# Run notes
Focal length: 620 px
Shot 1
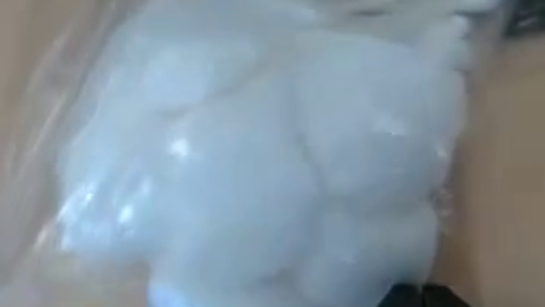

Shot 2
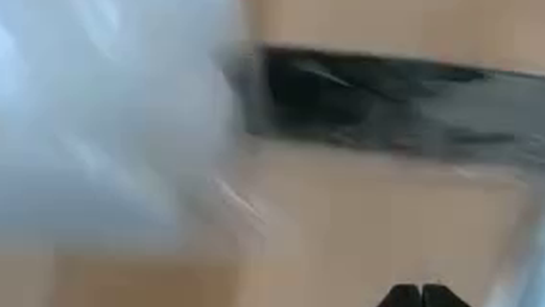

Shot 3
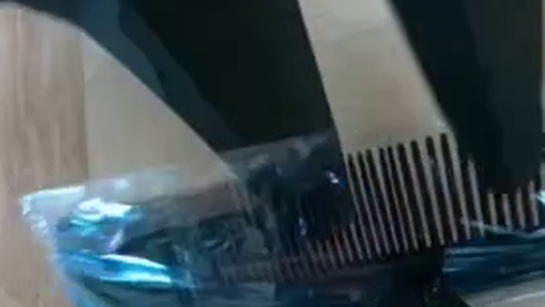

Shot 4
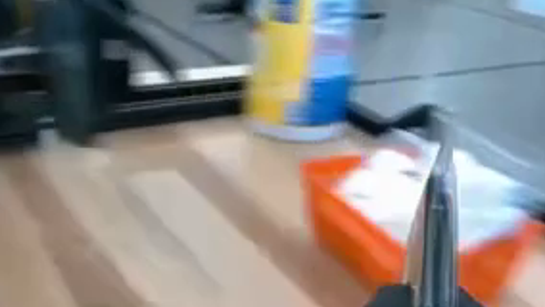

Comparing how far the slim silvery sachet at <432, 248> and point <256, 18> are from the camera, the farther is point <256, 18>.
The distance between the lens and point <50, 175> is 56.1 centimetres.
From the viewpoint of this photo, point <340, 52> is 63.0 centimetres away.
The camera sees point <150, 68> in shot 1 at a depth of 11.7 centimetres.
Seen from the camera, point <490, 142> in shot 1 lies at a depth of 11.5 centimetres.
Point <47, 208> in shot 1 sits 16.4 centimetres from the camera.
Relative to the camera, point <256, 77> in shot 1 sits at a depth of 10.9 centimetres.
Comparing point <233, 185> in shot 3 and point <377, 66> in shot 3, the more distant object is point <377, 66> in shot 3.
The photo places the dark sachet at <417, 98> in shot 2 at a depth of 16.9 centimetres.
